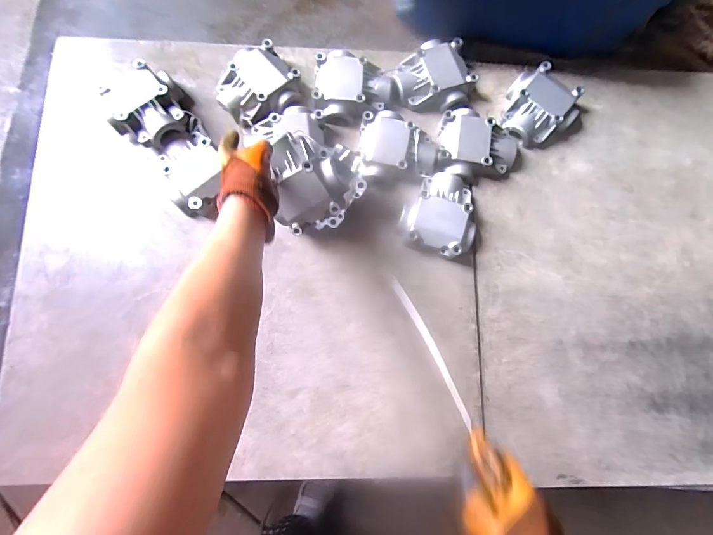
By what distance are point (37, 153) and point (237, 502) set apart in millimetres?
917

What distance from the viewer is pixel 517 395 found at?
0.60m

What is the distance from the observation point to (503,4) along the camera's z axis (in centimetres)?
63.2

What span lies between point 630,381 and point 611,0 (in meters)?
0.65

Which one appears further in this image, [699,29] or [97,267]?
[699,29]

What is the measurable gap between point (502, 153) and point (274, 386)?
59.2 cm

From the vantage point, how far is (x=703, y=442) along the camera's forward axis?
0.61 m

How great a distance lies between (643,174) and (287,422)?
0.82 m

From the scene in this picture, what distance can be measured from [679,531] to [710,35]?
4.261ft

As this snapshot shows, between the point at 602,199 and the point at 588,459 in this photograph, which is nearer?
the point at 588,459

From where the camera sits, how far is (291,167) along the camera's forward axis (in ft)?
1.86

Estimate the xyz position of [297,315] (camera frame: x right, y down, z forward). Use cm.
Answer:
(-10.3, 8.5, 62.0)

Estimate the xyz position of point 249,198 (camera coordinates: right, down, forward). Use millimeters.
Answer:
(-117, -76, 389)

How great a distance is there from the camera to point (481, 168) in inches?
25.68

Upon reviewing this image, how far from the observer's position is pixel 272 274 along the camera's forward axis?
2.046 ft

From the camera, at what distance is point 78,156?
64.6cm

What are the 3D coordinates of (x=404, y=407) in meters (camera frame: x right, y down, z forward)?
(0.085, 0.250, 0.631)

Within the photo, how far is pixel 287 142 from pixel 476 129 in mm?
349

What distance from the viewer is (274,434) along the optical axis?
581 mm

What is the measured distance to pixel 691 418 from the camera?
623 mm
